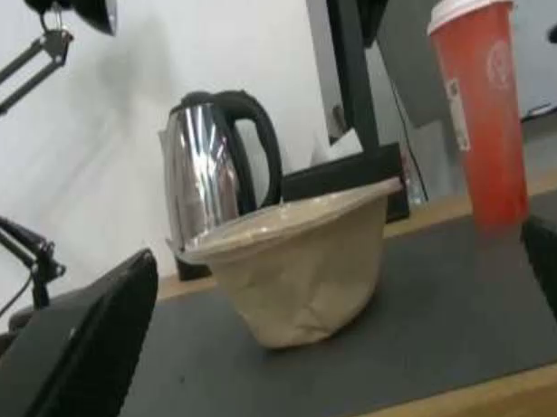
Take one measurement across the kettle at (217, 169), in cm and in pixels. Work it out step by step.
Actual size ≈ 19.6 cm
Edges: (165, 174), (281, 165)
Apparent size = √((281 − 165)² + (174 − 165)²) = 116 px
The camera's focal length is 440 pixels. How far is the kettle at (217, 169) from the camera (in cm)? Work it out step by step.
Depth = focal length × actual size ÷ apparent size = 440 × 19.6 ÷ 116 = 74.3 cm
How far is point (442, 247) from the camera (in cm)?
45.5
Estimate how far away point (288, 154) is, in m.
0.864
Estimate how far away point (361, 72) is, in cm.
97.4
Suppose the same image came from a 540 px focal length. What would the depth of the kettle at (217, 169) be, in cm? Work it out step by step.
Depth = focal length × actual size ÷ apparent size = 540 × 19.6 ÷ 116 = 91.2 cm
